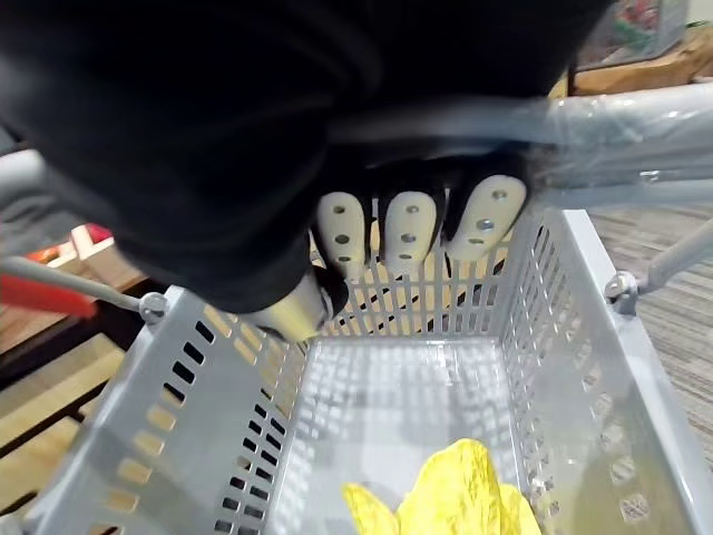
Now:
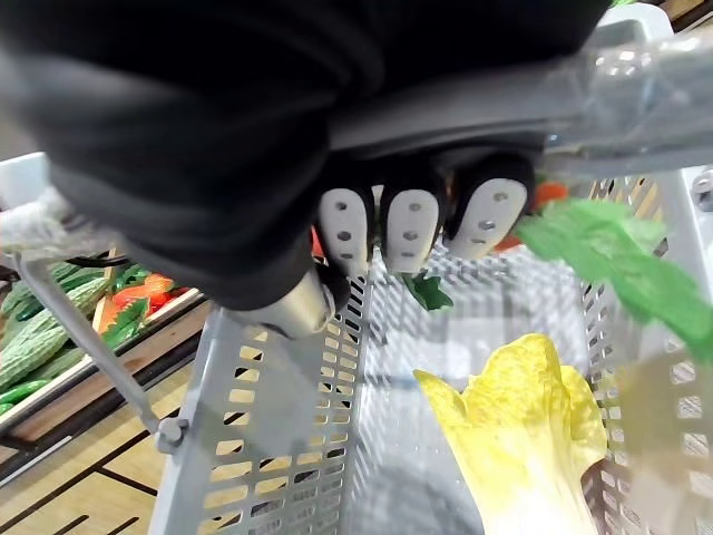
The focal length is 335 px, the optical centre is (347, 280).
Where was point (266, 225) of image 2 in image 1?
on the gripper
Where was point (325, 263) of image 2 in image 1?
on the gripper
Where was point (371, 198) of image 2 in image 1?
on the gripper
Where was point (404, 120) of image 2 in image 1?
moved
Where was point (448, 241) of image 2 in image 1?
on the gripper
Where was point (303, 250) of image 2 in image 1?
on the gripper
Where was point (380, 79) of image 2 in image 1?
on the gripper
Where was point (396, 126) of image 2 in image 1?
moved
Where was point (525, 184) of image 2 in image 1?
on the gripper
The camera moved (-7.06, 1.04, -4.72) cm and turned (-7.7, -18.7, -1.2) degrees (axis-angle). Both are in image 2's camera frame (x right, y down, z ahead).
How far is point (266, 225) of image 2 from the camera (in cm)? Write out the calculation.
Match in image 1: it moves with the camera, so can't triangulate
Depth ≈ 6.9 cm
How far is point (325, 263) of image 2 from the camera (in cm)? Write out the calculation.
Match in image 1: it moves with the camera, so can't triangulate
Depth ≈ 9.7 cm
